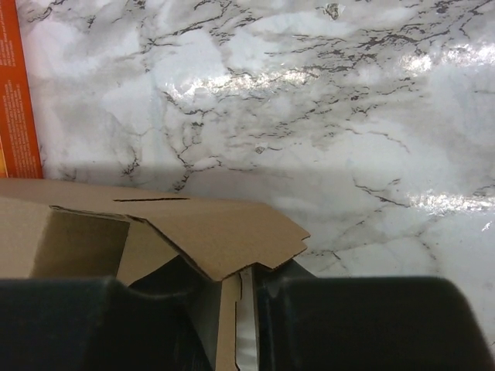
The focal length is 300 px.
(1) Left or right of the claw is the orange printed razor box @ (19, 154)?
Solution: Left.
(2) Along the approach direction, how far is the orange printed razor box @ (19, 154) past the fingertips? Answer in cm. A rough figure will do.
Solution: 6cm.
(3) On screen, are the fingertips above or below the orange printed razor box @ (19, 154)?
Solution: Below.
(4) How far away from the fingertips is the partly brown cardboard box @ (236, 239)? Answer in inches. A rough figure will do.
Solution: 2in.
